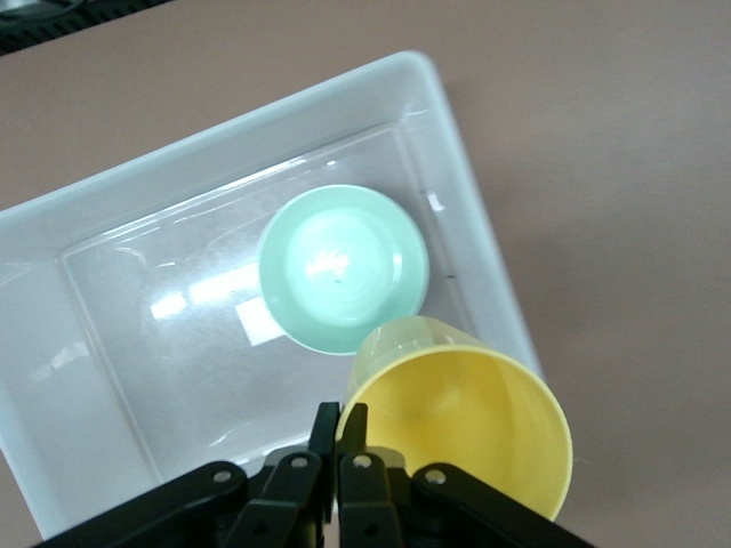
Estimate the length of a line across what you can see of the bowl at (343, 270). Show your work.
Physical size ~ 13.1 cm
Opposite edges: (269, 311), (411, 219)
Apparent size = sqrt((411 - 269)**2 + (311 - 219)**2) = 169 px
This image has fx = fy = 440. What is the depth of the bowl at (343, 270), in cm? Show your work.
Distance from the camera = focal length * physical size / apparent size = 440 * 13.1 / 169 = 34.1 cm
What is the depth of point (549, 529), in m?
0.091
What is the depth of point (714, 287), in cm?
35.6
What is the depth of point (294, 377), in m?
0.363
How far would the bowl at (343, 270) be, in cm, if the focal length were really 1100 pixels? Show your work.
Distance from the camera = focal length * physical size / apparent size = 1100 * 13.1 / 169 = 85.3 cm
